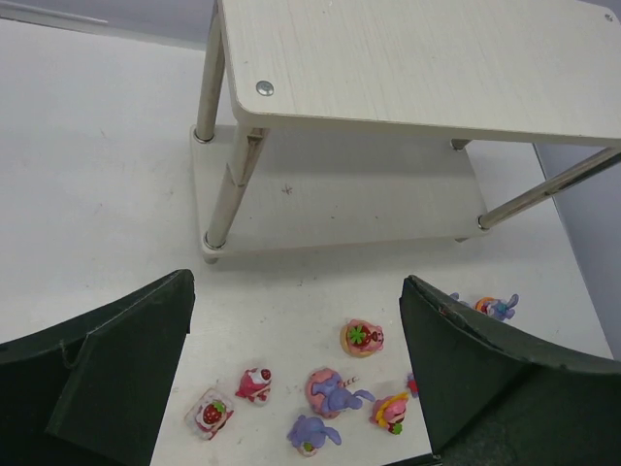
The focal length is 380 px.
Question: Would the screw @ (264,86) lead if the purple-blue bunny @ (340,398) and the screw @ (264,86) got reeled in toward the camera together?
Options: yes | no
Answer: yes

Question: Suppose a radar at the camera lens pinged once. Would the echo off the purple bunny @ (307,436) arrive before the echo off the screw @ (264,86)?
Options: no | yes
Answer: no

